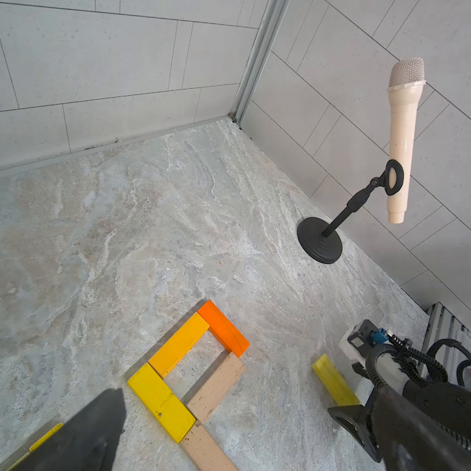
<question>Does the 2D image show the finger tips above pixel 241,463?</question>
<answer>Yes</answer>
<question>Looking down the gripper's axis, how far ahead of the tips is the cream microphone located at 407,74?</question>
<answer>36.8 cm</answer>
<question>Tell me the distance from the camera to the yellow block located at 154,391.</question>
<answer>31.5 cm</answer>
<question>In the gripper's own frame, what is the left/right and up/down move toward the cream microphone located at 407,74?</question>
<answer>Right 22.3 cm; up 12.4 cm</answer>
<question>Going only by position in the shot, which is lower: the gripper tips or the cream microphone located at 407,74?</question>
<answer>The gripper tips</answer>
